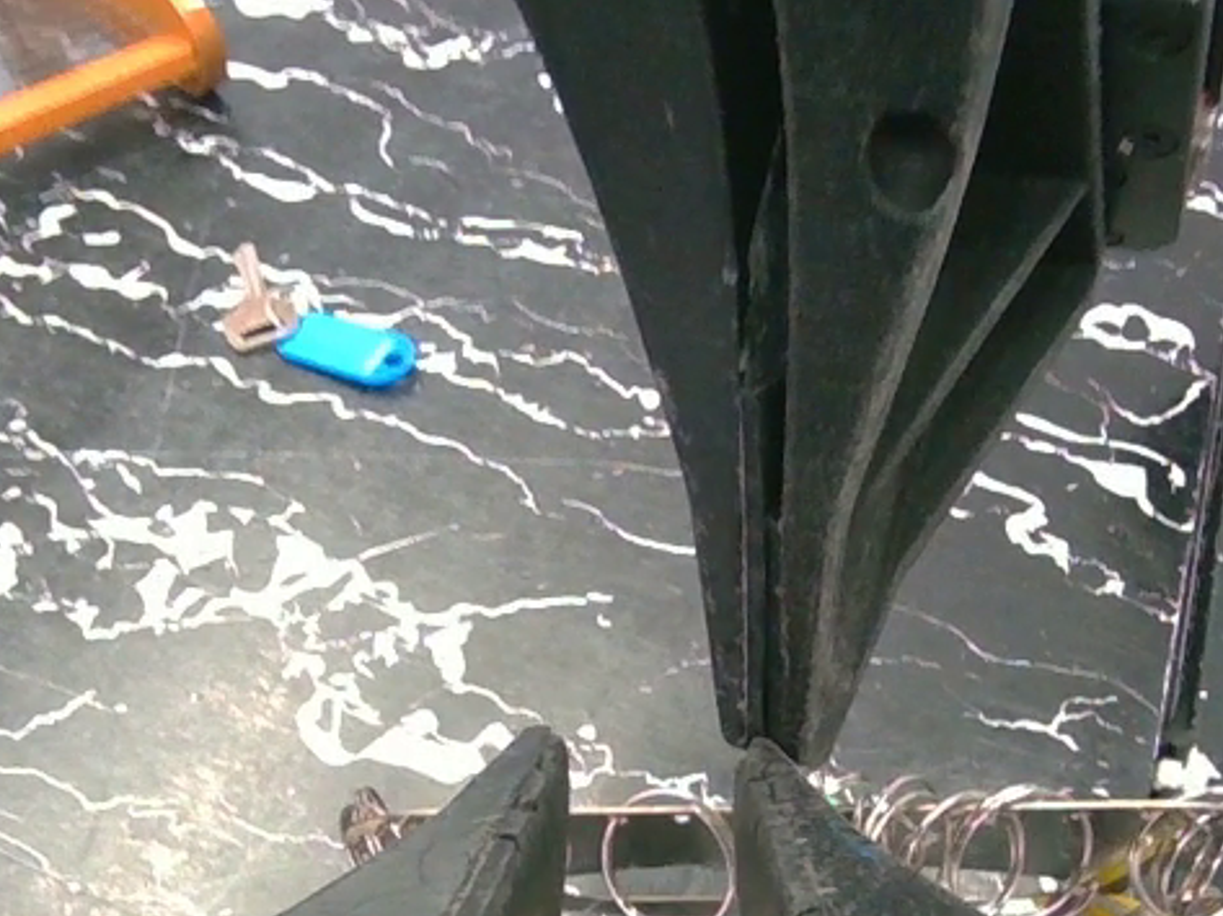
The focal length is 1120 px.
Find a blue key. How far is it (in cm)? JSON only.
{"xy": [368, 355], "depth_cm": 35.6}
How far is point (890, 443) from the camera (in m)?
0.134
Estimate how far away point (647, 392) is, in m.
0.367
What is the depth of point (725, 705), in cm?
14.6
